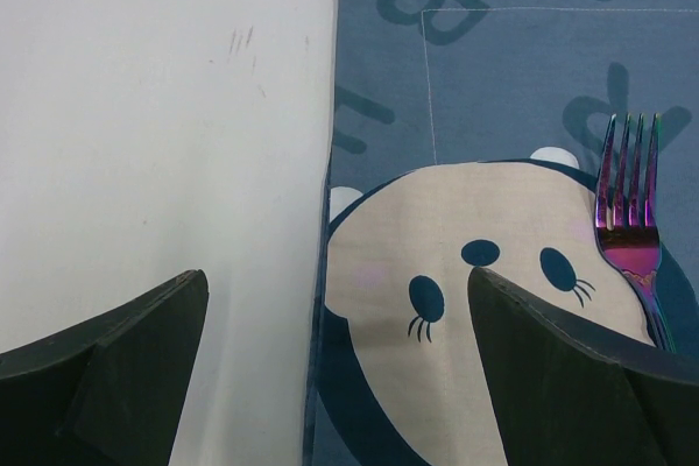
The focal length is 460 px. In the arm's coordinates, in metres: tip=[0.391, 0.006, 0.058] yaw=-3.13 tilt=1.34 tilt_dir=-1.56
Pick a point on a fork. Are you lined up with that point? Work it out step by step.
Fork: at (629, 224)
Spot straight below the gripper: (336, 312)
Gap right in the image ≈ 0.125 m
Gap up in the image ≈ 0.038 m
Image right, in the arm's axes = (cos(yaw), sin(yaw)) = (cos(-3.13), sin(-3.13)) = (-1.000, -0.012)
Image up, in the arm's axes = (-sin(yaw), cos(yaw)) = (0.012, -1.000)
Move = gap right * image right + gap up * image up = 0.125 * (-1.000, -0.012) + 0.038 * (0.012, -1.000) = (-0.125, -0.040) m
Goal = tip + move = (0.391, 0.006) + (-0.125, -0.040) = (0.266, -0.034) m
Length of the move = sqrt((-0.125)^2 + (-0.040)^2) = 0.131 m
Lined up (within 0.02 m)? 0.131 >= 0.02, so no
